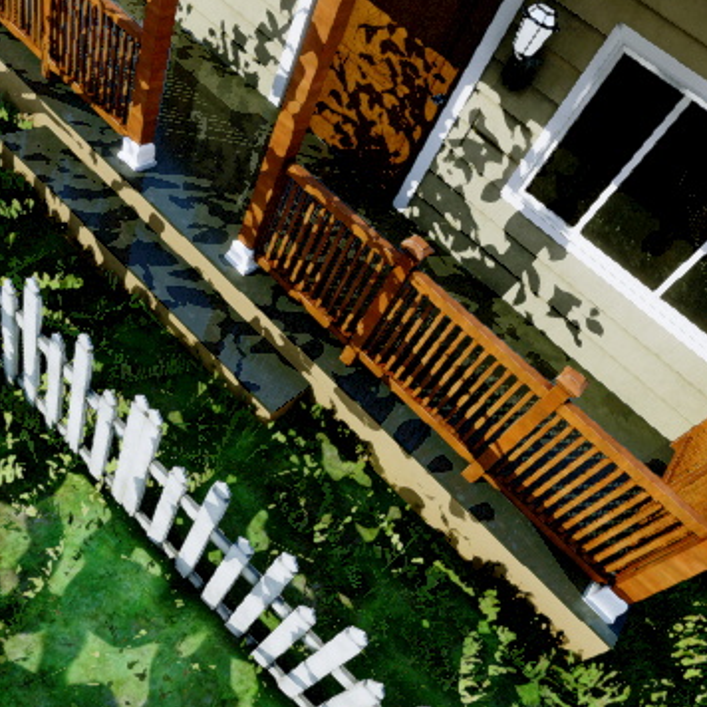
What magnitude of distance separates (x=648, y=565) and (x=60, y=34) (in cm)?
531

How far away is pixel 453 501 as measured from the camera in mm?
4021

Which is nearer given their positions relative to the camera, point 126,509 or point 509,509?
point 126,509

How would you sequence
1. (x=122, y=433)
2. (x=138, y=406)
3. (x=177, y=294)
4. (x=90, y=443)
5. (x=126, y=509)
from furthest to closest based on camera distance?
(x=177, y=294) → (x=90, y=443) → (x=126, y=509) → (x=122, y=433) → (x=138, y=406)

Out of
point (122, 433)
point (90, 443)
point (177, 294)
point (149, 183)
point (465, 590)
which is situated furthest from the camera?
point (149, 183)

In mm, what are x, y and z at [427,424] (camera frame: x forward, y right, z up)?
(4268, 486, -471)

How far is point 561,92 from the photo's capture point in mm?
4489

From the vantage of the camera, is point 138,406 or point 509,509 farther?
point 509,509

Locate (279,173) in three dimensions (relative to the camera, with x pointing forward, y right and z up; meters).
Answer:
(3.89, -0.47, 1.10)

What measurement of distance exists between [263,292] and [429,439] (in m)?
1.52

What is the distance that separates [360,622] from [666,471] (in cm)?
255

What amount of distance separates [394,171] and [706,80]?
2.43 metres

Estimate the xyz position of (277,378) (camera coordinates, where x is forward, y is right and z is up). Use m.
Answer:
(4.27, -0.53, -0.17)

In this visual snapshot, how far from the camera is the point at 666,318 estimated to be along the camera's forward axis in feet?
15.6

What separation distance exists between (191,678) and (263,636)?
16.8 inches

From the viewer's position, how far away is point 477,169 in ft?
16.7

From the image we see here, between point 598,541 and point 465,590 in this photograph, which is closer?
point 598,541

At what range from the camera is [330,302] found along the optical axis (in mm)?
4186

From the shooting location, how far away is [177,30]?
6178 mm

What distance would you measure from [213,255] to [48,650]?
104 inches

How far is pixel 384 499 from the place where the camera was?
13.9ft

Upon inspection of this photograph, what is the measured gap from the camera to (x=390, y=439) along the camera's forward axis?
413 centimetres

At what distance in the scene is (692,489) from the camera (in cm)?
412
